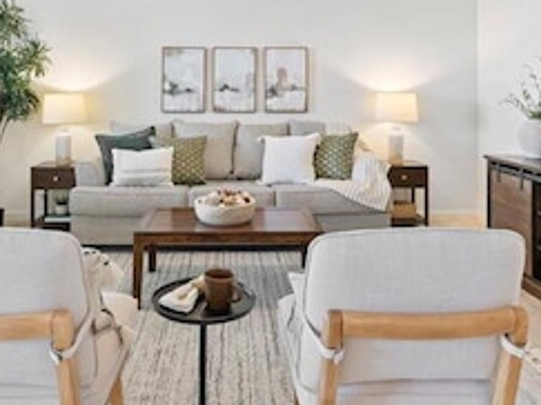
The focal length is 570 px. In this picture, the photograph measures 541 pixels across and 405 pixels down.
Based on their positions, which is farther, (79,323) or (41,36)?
(41,36)

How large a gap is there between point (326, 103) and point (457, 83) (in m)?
1.32

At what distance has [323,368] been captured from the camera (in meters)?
1.59

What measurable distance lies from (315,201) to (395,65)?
6.10 feet

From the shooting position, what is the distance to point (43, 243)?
147cm

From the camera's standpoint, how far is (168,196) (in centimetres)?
450

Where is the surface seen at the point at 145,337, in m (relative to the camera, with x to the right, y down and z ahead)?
(-0.67, 0.68, 3.17)

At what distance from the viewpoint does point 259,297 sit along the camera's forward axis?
3.69 metres

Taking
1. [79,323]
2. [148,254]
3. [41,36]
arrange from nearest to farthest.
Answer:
[79,323] < [148,254] < [41,36]

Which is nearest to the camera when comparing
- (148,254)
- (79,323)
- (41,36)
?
(79,323)

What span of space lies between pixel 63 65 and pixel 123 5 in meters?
0.83

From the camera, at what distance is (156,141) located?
5036 mm

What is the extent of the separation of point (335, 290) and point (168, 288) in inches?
28.7

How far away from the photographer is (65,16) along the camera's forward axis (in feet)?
17.2

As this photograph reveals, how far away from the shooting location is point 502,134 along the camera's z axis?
203 inches

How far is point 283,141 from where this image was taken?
16.1ft

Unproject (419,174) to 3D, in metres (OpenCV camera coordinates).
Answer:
(1.31, -0.29, 5.07)

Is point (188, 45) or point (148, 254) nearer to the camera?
point (148, 254)

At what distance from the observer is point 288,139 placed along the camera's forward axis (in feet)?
16.2

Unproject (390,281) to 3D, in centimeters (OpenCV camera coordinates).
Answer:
(31, 19, 153)

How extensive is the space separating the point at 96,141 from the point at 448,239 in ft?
13.6

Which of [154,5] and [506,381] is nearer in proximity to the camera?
[506,381]

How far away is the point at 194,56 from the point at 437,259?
14.3 feet
